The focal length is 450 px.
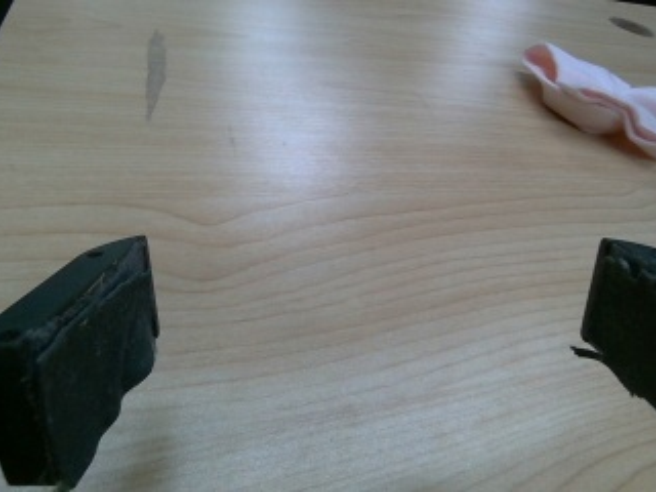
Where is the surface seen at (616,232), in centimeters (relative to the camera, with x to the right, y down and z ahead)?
(13.3, -0.6, 20.5)

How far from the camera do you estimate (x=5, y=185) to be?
0.151m

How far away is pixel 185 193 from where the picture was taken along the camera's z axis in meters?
0.166

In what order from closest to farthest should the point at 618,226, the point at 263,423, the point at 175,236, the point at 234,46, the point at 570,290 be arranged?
the point at 263,423, the point at 175,236, the point at 570,290, the point at 618,226, the point at 234,46

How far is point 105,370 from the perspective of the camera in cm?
7.2

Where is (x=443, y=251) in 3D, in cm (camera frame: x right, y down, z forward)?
(4.5, 0.2, 17.3)

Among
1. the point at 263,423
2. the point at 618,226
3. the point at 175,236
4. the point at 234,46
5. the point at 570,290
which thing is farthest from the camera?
the point at 234,46

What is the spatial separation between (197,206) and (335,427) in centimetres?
9.2

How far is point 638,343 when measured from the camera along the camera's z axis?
0.077 meters

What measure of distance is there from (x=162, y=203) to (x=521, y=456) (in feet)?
0.459

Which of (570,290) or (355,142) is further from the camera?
(355,142)

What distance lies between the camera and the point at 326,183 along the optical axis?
0.614ft

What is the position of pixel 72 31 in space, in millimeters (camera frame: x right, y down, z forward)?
(-134, -112, 230)

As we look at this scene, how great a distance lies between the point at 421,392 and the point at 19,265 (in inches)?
4.92

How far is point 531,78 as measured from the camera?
314 mm

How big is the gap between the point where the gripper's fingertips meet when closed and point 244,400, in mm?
46

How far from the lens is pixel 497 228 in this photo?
0.189 m

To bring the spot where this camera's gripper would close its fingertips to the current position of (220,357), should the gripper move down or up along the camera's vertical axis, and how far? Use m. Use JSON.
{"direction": "down", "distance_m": 0.024}

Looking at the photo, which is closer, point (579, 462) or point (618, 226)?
point (579, 462)

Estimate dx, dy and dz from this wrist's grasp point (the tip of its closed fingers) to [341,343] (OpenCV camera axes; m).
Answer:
(-0.005, 0.022, 0.022)

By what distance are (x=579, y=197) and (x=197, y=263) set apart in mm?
185

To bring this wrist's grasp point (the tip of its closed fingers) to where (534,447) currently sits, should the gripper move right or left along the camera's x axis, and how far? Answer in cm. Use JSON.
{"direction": "right", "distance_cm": 4.9}

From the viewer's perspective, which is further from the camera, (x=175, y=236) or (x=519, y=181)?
(x=519, y=181)

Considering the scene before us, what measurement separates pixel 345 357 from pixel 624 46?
45.2 cm

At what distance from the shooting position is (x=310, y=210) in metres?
0.174

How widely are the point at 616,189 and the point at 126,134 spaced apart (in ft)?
0.786

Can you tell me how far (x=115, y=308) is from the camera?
0.074 metres
